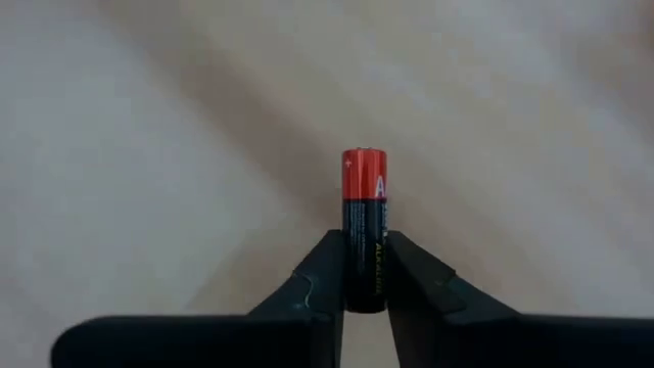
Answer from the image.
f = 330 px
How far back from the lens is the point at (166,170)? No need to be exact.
6 in.
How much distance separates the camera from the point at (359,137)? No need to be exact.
6 in.
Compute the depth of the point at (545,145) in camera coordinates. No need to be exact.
6 in.
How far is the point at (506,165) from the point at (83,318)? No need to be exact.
8 in.
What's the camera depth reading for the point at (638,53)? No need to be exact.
6 in.
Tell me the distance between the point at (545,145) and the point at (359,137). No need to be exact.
3 in.
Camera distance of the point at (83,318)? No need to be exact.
6 in.
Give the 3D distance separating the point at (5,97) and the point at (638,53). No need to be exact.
12 in.
